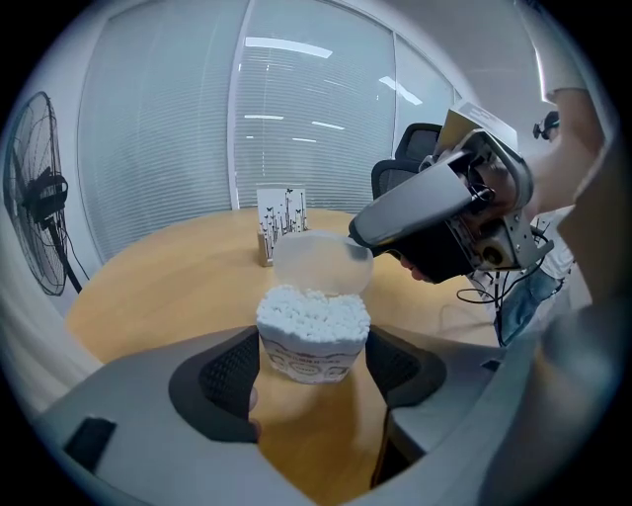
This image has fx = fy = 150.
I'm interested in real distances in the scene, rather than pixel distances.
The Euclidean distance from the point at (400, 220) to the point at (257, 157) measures 0.85 metres.
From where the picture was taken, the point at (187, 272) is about 0.22 metres away.
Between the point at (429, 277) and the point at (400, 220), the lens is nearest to the point at (400, 220).
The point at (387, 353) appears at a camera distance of 0.06 metres.
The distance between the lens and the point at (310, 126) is 0.69 metres.
